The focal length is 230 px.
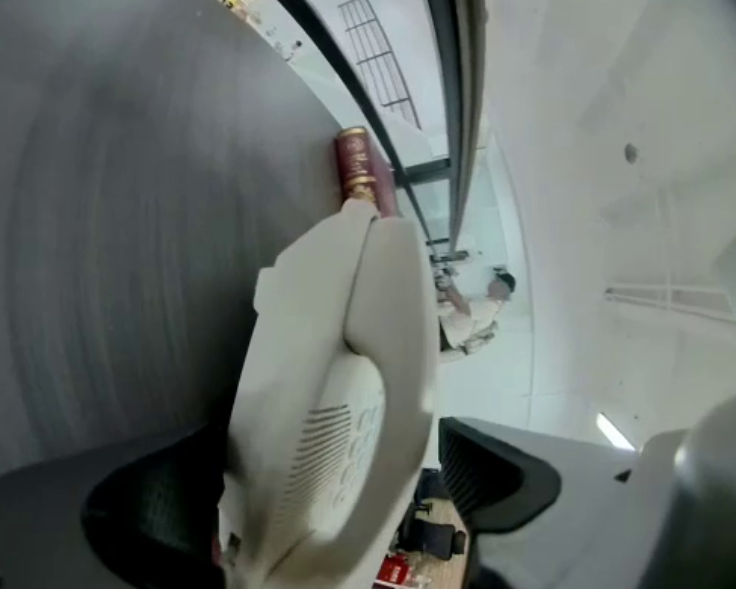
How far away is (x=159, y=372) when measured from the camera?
2.40 inches

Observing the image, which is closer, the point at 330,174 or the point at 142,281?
the point at 142,281

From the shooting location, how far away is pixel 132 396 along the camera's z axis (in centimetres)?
4.9

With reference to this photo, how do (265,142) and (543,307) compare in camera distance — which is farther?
(543,307)

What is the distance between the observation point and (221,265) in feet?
0.328

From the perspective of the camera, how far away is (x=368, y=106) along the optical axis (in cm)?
41.1

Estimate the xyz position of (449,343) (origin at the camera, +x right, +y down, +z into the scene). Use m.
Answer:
(0.763, 0.445, 2.073)

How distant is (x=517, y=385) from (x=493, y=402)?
45.5 cm

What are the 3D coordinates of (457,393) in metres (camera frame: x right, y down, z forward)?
(1.486, 1.577, 3.477)

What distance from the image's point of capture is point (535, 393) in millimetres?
3007

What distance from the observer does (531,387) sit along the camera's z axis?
304.5 centimetres

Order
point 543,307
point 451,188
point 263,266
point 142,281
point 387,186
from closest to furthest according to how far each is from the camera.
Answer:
point 142,281 < point 263,266 < point 387,186 < point 451,188 < point 543,307

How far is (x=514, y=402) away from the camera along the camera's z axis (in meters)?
3.134

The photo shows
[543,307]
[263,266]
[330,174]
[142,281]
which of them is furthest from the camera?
[543,307]

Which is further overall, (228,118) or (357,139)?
(357,139)

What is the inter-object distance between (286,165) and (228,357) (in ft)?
0.511

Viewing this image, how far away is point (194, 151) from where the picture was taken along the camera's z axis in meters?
0.084

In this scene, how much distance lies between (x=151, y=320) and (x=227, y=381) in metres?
0.047

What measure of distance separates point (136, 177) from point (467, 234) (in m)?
5.432

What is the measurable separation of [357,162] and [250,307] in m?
0.243

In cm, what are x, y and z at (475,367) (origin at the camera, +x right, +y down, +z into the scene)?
(170.5, 111.7, 339.2)

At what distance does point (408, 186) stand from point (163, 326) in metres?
0.924

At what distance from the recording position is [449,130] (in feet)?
1.657
